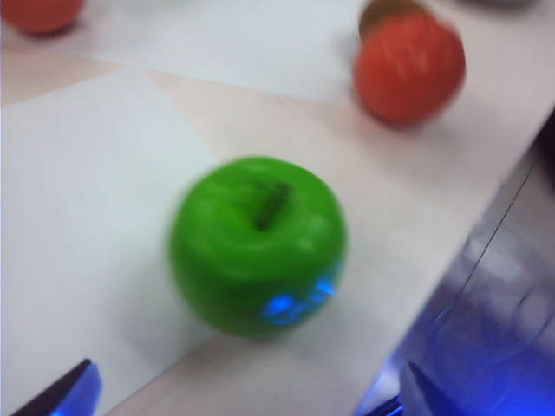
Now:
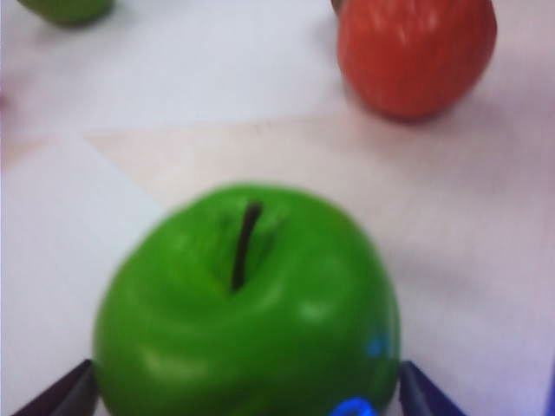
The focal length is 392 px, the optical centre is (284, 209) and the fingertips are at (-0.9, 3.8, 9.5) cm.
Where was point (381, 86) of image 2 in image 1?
[378, 97]
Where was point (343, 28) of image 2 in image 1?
[363, 52]
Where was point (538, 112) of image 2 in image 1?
[481, 140]
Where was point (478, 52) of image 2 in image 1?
[447, 90]
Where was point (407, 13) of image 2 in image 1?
[407, 55]
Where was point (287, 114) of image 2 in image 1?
[304, 98]
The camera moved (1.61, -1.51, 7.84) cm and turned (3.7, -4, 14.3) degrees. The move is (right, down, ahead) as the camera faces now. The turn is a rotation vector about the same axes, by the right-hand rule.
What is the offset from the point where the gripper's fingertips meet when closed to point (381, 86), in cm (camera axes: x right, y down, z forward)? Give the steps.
Match in image 1: (378, 97)
Lens distortion: small, but the shift is too small to rely on once the turn is undone
Depth by eye: about 18.9 cm
Right of the camera = (x - centre x) * depth / focal length = (381 - 284) * 18.9 / 392 = 4.7 cm
Down from the camera = (y - centre y) * depth / focal length = (86 - 209) * 18.9 / 392 = -5.9 cm
From the fingertips = (right, down, depth) - fingertips = (4.7, -5.9, 18.9) - (-0.9, 3.8, 9.5) = (5.6, -9.7, 9.4) cm
Between the fingers? no
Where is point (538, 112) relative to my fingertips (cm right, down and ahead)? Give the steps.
Match in image 1: (481, 140)
Lens distortion: small
With the camera's turn undone = (481, 140) rotated by (-3.7, 4, -14.3) degrees = (492, 113)
Disparity in x = 492 - 538 = -46 px
Pixels from centre = 492 - 284 = 208 px
Depth = (focal length * move right - pixels from centre * move ahead) / disparity = (392 * 1.61 - 208 * 7.84) / (-46) = (631.12 - 1630.72) / (-46) = -999.6 / (-46) = 21.7 cm
Right of the camera: about 13.9 cm
Down from the camera: about -5.3 cm
From the fingertips = (right, down, depth) - fingertips = (13.9, -5.3, 21.7) - (-0.9, 3.8, 9.5) = (14.8, -9.1, 12.2) cm
Between the fingers? no
